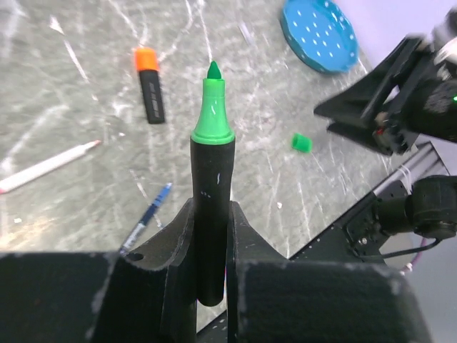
**Would you mind estimating how wide the stubby black highlighter at pixel 146,63 is? Report lengths in millimeters. Digits only.**
25

**ok so the stubby black highlighter at pixel 146,63 and the green cap at pixel 302,143, which one is further away from the camera in this shot**
green cap

**Estimate depth: the green-tip marker at pixel 213,135. Report lengths in millimeters. Digits only.**
97

